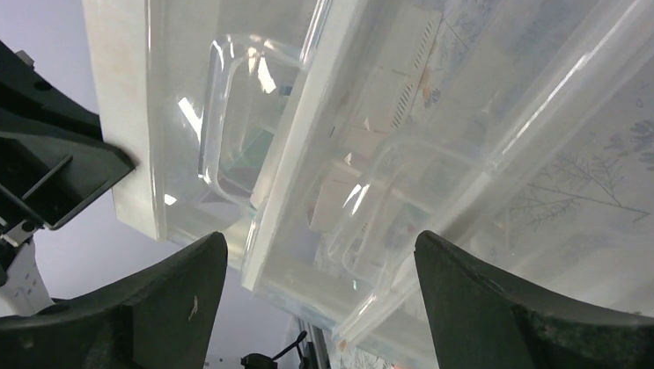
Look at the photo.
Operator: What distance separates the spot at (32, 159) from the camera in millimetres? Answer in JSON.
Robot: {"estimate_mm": 201}
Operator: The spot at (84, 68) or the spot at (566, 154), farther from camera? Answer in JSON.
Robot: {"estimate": "spot at (84, 68)"}
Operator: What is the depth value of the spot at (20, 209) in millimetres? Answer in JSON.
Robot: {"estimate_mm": 213}
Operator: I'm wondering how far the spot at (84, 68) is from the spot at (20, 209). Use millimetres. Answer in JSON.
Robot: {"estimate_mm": 624}
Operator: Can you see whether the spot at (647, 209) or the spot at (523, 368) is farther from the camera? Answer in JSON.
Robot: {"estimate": "spot at (647, 209)"}
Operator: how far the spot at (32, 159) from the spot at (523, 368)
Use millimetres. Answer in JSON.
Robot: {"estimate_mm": 240}
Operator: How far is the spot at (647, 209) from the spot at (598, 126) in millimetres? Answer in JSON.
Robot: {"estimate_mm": 62}
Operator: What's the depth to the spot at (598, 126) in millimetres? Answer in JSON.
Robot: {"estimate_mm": 235}
